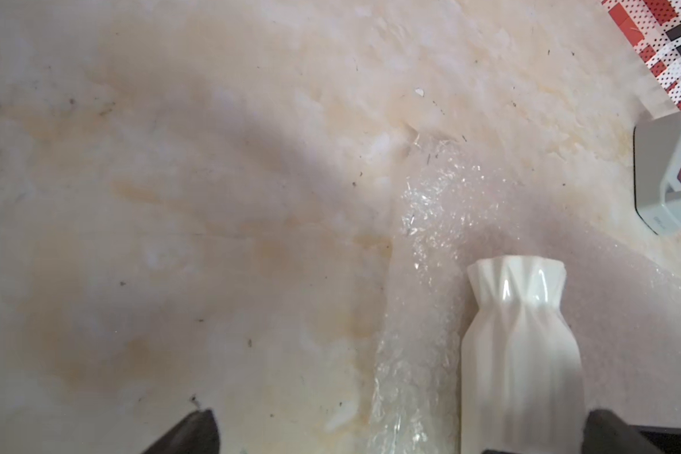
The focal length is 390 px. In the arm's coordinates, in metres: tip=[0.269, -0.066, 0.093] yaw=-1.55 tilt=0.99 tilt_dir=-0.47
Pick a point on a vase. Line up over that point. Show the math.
Vase: pixel (519, 350)
Going straight down, the gripper lands at: (279, 406)
Error right in the image ~ 0.098 m
Error up in the image ~ 0.021 m
Image right, in the arm's axes = (cos(yaw), sin(yaw)) = (cos(-1.55), sin(-1.55)) = (0.021, -1.000)
Image up, in the arm's axes = (-sin(yaw), cos(yaw)) = (1.000, 0.021)
Move = error right * image right + error up * image up = 0.098 * (0.021, -1.000) + 0.021 * (1.000, 0.021) = (0.023, -0.098) m
Goal = tip + move = (0.269, -0.066) + (0.023, -0.098) = (0.292, -0.164) m
Distance to move = sqrt(0.023**2 + (-0.098)**2) = 0.101 m
Already lined up (within 0.02 m)? 0.101 >= 0.02, so no
